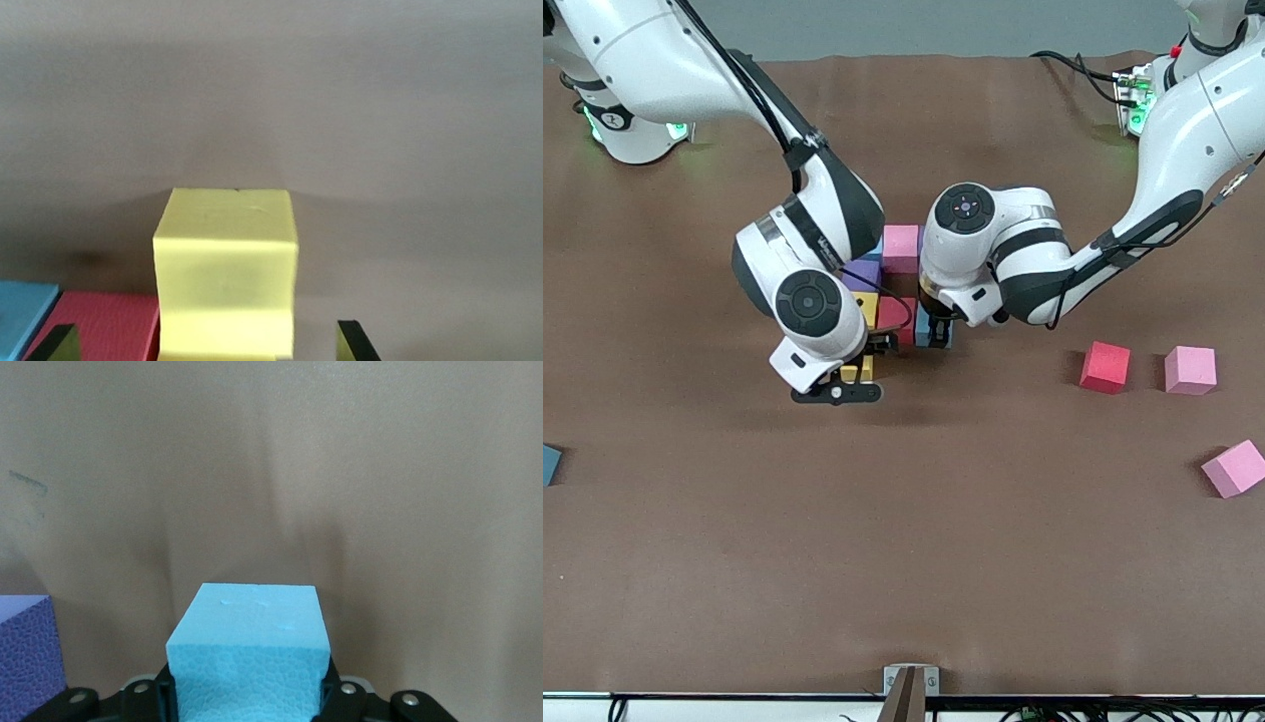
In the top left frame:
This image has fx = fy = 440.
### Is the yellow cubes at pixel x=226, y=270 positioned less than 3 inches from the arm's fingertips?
yes

